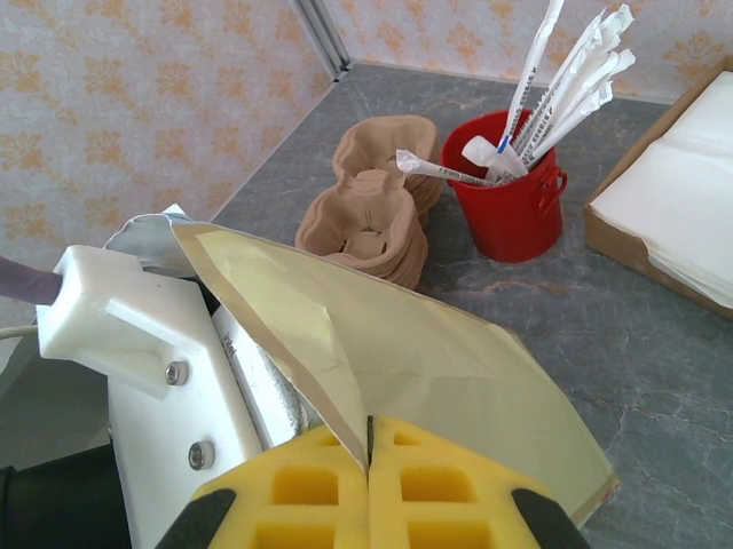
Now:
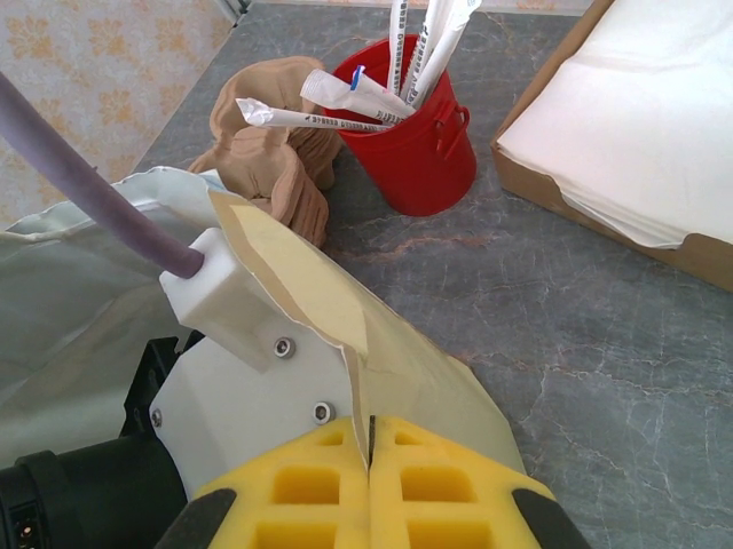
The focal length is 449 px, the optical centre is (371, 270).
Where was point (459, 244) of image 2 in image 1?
[544, 290]
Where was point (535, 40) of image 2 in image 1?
[620, 120]
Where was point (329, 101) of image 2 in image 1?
[480, 160]
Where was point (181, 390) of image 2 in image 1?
moved
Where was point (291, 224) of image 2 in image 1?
[403, 256]
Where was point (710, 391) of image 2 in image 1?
out of view
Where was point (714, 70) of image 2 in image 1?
out of view
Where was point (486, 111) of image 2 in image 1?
[572, 177]
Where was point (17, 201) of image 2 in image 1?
[134, 212]
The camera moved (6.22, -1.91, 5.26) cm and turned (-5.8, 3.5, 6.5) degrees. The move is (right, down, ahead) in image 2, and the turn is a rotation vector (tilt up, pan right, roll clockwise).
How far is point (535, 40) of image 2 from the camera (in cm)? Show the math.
In image 1: (620, 120)
Lens distortion: small
Corrected for the turn = (620, 120) rotated by (5.8, -3.5, -6.5) degrees = (574, 47)
Parallax in x = 574 - 535 = 39 px
Pixels from centre = 574 - 371 = 203 px
Depth = (focal length · move right - pixels from centre · move ahead) / parallax = (449 · 6.22 - 203 · 5.26) / 39 = (2792.78 - 1067.78) / 39 = 1725 / 39 = 44.2 cm
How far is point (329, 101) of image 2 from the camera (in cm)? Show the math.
In image 1: (480, 160)
Lens distortion: small
Corrected for the turn = (480, 160) rotated by (5.8, -3.5, -6.5) degrees = (438, 102)
Parallax in x = 438 - 329 = 109 px
Pixels from centre = 438 - 371 = 67 px
Depth = (focal length · move right - pixels from centre · move ahead) / parallax = (449 · 6.22 - 67 · 5.26) / 109 = (2792.78 - 352.42) / 109 = 2440.36 / 109 = 22.4 cm
